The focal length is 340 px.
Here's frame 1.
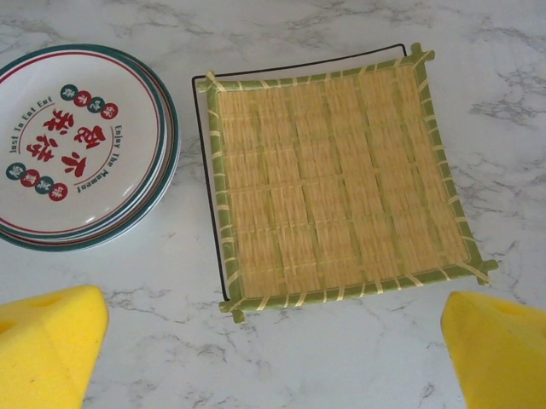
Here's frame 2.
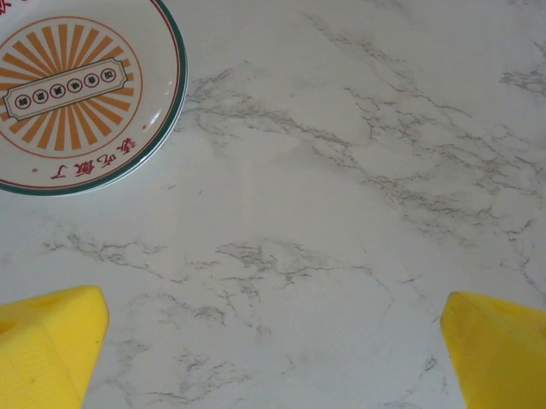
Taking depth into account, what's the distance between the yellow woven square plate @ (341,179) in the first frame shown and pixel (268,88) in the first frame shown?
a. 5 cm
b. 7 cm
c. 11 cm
c. 11 cm
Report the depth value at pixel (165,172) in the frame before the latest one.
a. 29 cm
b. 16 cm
a. 29 cm
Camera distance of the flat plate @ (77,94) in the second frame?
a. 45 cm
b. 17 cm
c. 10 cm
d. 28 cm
d. 28 cm
